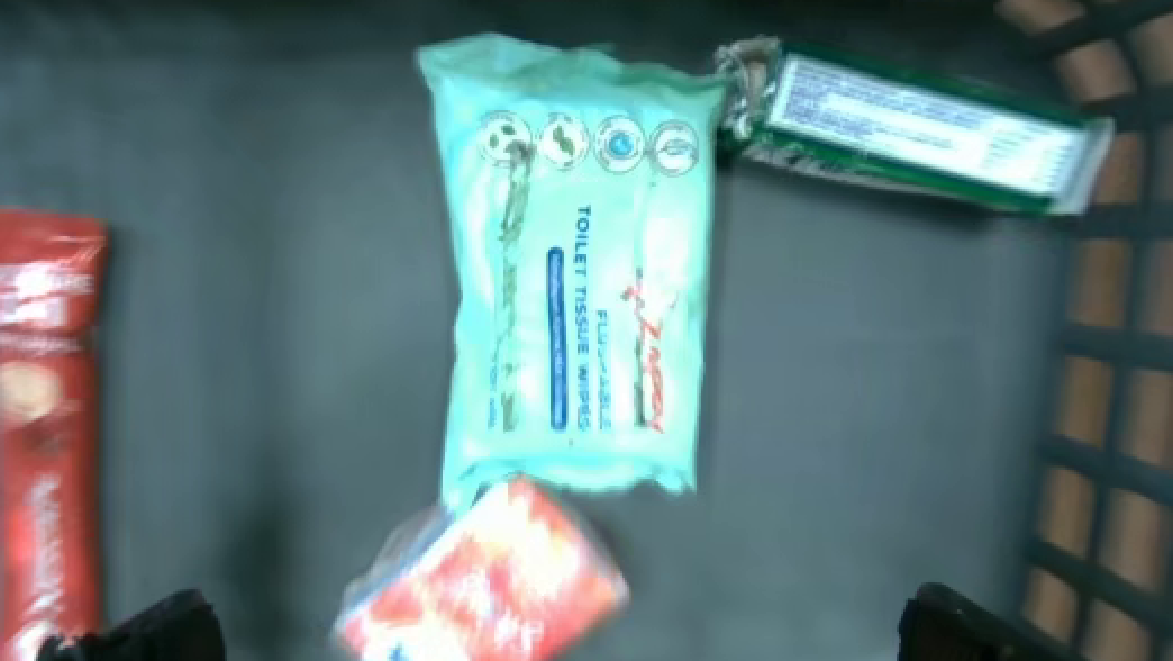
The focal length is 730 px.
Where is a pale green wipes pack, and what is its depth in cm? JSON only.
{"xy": [574, 131], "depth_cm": 19.4}
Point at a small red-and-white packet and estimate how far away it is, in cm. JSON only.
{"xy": [475, 603], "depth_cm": 21.7}
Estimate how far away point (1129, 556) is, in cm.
20.4
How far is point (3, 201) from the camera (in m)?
0.213
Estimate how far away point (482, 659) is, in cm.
21.8
